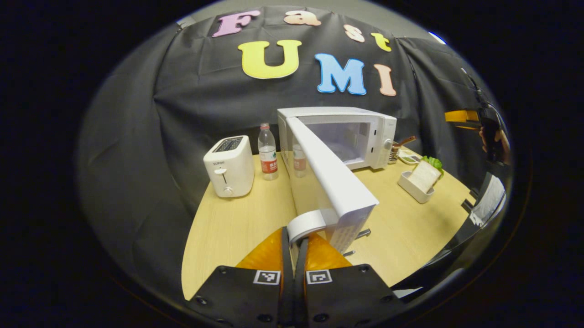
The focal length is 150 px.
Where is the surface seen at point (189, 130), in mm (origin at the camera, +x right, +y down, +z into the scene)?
(-536, -217, 600)

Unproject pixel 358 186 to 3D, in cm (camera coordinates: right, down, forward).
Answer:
(5.5, 1.8, 11.2)

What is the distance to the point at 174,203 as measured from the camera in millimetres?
606

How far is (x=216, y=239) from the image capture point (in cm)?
30.9

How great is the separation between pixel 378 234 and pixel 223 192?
507 millimetres

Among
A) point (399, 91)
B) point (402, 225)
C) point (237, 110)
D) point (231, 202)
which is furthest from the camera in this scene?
point (399, 91)

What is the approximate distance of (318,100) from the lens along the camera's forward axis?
0.743 metres

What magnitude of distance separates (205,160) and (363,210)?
0.453 metres

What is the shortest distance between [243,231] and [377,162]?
0.592m

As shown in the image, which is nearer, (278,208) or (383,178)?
(278,208)

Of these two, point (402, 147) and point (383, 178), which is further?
point (402, 147)

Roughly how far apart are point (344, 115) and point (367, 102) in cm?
59.8

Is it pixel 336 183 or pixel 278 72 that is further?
pixel 278 72

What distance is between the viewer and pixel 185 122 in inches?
22.49

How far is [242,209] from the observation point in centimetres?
42.9

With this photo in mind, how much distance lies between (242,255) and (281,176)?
0.383 metres

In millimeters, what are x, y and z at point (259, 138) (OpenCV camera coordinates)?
(-122, -121, 519)

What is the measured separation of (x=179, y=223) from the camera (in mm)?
595

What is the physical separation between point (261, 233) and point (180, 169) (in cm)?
68.7

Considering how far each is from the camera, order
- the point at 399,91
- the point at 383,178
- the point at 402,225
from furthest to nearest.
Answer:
1. the point at 399,91
2. the point at 383,178
3. the point at 402,225

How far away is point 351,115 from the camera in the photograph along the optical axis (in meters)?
0.433

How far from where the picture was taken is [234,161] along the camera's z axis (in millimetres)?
418

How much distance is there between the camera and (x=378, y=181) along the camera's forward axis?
1.705ft
